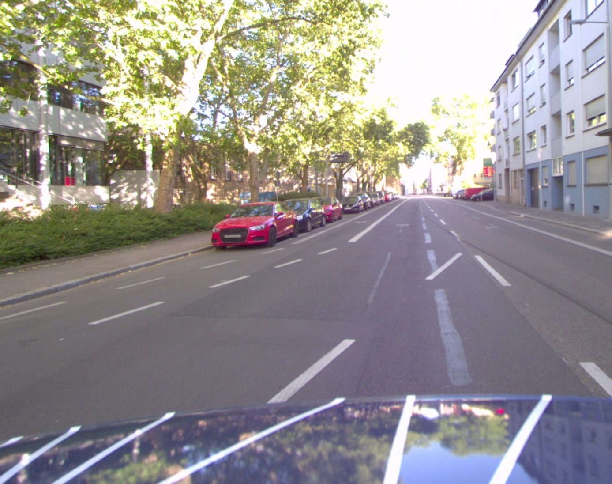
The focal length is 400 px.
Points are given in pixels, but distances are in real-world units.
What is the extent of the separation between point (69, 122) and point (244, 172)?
3118cm

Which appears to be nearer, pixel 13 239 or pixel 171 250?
pixel 13 239

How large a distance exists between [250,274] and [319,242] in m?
5.47

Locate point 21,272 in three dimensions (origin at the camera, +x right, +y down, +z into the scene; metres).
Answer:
(-5.86, 0.53, 10.89)

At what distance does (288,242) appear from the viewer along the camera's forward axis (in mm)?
15318

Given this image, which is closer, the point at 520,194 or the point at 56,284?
the point at 56,284

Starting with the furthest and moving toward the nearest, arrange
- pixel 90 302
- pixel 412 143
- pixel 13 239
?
1. pixel 412 143
2. pixel 13 239
3. pixel 90 302

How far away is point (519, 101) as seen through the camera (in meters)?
29.2

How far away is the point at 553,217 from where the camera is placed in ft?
61.2

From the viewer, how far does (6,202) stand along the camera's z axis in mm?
19358

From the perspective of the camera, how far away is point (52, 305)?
849cm

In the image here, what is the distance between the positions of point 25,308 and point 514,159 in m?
33.8

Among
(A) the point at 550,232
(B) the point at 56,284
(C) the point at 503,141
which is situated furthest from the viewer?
(C) the point at 503,141

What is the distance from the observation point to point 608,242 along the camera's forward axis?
35.2 feet

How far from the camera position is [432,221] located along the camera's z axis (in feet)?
67.1

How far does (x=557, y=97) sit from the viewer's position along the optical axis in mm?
20537

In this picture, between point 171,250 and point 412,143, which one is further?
point 412,143

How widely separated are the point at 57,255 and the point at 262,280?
5748 millimetres

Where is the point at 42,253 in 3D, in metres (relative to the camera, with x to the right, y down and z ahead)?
(-5.79, 0.13, 11.42)

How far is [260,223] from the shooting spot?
13201 mm

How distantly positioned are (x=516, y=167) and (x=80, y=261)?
30796 mm

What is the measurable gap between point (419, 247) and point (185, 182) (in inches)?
1499

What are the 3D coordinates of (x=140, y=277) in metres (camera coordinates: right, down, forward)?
(-3.45, 0.72, 10.56)
